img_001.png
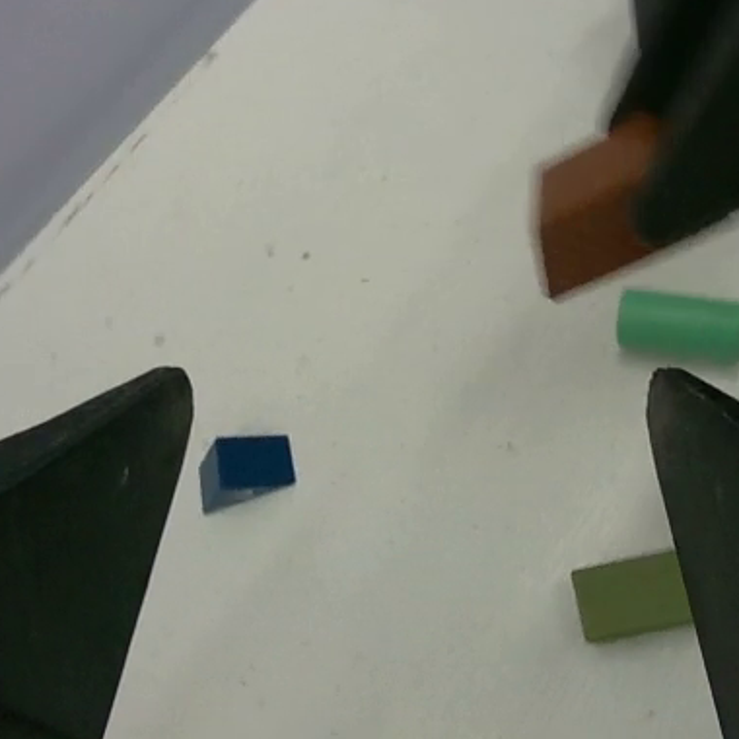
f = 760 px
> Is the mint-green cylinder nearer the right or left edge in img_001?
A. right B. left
A.
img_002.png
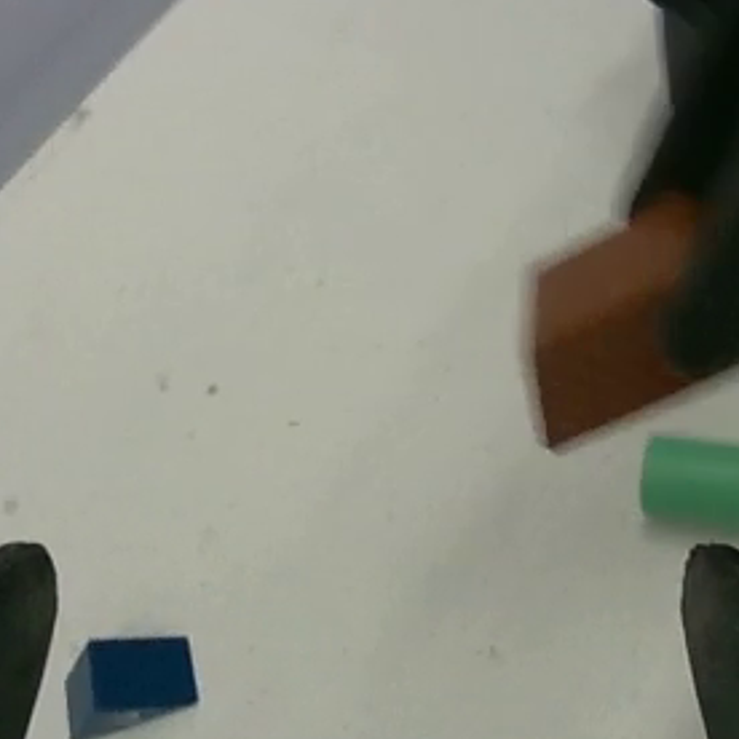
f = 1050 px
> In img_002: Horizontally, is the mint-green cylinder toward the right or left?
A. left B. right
B.
